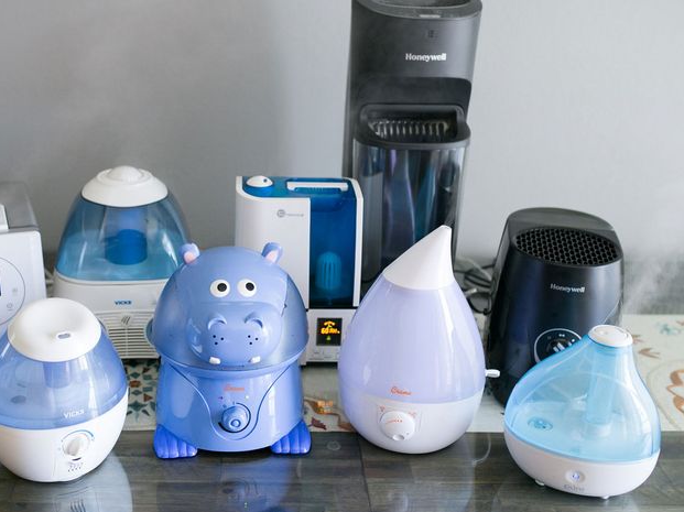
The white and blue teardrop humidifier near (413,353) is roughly 0.21m across.
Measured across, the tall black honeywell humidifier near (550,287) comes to 0.22m.
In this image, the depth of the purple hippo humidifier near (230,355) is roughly 2.08m.
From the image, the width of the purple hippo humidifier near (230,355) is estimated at 0.22m.
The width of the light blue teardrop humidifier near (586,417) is 0.22m.
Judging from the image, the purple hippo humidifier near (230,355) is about 0.31m long.
